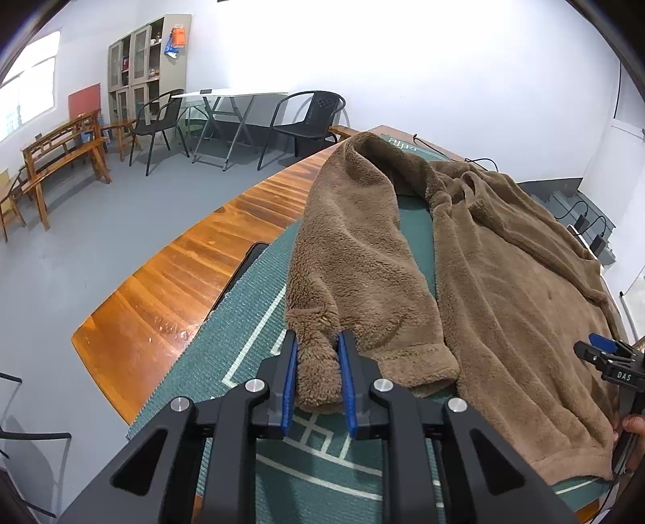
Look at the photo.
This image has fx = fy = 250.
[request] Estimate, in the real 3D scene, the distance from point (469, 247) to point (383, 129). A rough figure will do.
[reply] approx 63 cm
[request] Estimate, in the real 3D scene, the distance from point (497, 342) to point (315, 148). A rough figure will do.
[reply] approx 242 cm
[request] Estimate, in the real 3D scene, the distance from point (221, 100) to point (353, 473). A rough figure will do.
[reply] approx 265 cm
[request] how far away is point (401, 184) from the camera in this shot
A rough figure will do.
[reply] Around 28 cm.
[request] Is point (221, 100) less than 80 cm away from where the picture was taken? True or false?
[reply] false
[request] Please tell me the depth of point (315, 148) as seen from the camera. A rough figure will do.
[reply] Around 220 cm.
